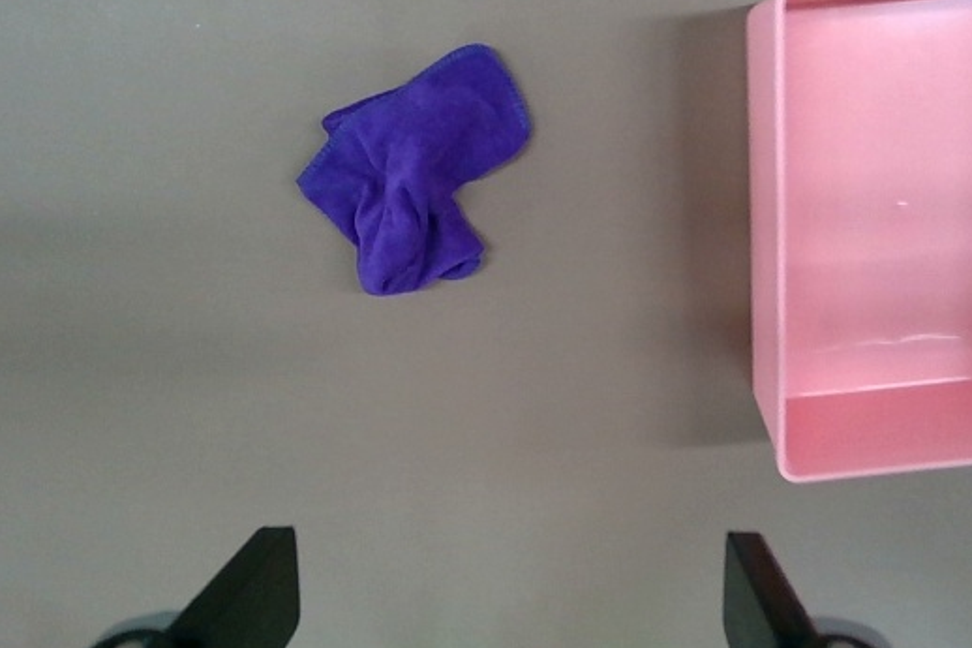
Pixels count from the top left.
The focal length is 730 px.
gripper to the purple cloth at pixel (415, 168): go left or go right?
The side of the gripper that the purple cloth at pixel (415, 168) is on is the left.

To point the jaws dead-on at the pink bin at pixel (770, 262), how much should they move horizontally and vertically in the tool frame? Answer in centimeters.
To line the gripper up with the pink bin at pixel (770, 262) in its own frame, it should move 14.6 centimeters to the right and 3.7 centimeters up.

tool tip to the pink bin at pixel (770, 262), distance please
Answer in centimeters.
The distance from the fingertips to the pink bin at pixel (770, 262) is 34.8 centimeters.

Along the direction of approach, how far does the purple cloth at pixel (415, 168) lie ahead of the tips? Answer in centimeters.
The remaining forward travel before the fingers are even with the purple cloth at pixel (415, 168) is 32.7 centimeters.

